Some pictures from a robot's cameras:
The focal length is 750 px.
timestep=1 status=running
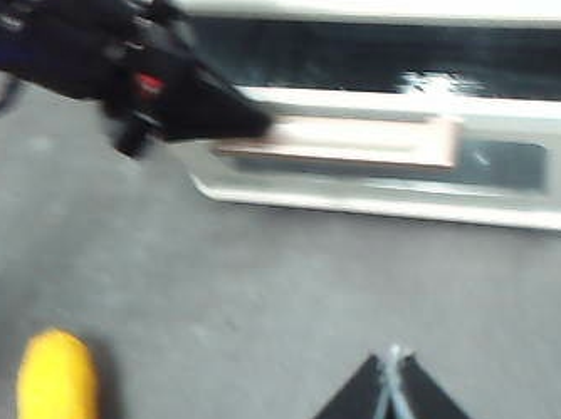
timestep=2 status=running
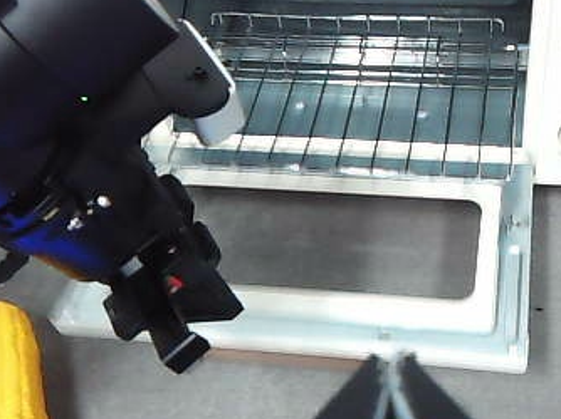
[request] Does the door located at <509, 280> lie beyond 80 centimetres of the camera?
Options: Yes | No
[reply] No
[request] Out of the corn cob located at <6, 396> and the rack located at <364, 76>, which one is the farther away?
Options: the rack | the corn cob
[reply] the rack
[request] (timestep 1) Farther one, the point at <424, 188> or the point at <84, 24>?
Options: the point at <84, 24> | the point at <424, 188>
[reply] the point at <424, 188>
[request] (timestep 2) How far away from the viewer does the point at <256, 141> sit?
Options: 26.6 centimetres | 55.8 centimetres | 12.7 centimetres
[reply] 55.8 centimetres
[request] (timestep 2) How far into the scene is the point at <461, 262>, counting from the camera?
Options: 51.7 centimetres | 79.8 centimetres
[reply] 51.7 centimetres
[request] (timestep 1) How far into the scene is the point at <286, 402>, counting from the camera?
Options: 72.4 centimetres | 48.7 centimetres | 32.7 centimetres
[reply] 48.7 centimetres
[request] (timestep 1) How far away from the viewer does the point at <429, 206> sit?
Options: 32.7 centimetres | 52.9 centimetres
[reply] 52.9 centimetres
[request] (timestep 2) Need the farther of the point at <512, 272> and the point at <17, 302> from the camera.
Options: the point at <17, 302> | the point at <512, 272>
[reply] the point at <17, 302>
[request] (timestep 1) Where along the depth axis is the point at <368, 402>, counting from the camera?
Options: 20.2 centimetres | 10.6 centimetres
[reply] 10.6 centimetres
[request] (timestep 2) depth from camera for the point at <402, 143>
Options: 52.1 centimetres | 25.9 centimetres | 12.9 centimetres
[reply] 52.1 centimetres
